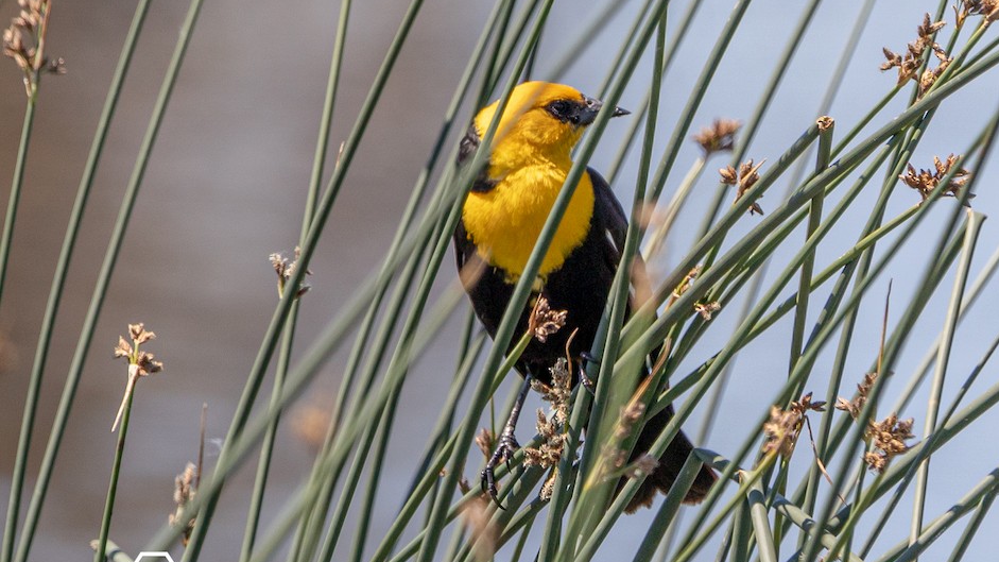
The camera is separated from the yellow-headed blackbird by 890 mm.
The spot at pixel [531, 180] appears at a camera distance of 889 mm.
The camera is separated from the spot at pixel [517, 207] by 882 mm.
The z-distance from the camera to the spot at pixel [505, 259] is 872 mm.
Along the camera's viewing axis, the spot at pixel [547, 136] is 920 mm out.
